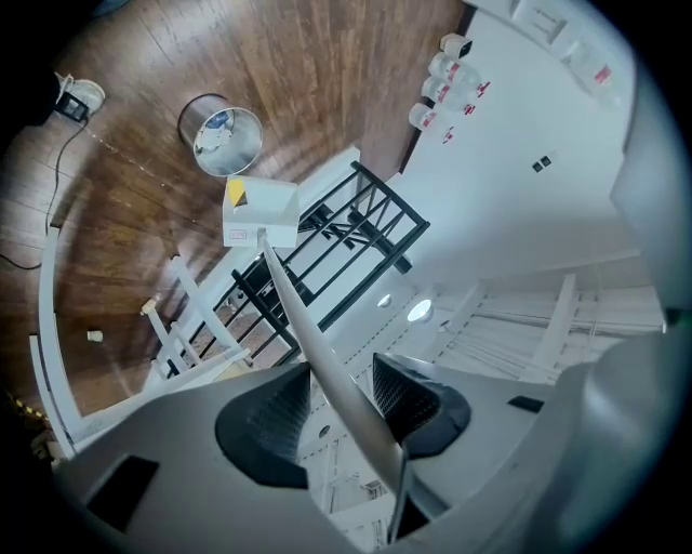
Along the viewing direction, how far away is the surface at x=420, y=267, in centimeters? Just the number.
444.7
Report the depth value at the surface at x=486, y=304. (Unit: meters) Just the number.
2.460
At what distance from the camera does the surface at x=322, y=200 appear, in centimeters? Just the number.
121.6
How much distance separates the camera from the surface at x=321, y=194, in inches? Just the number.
51.2
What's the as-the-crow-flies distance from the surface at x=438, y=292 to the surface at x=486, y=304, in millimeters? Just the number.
1830
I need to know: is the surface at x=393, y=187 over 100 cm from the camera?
Yes
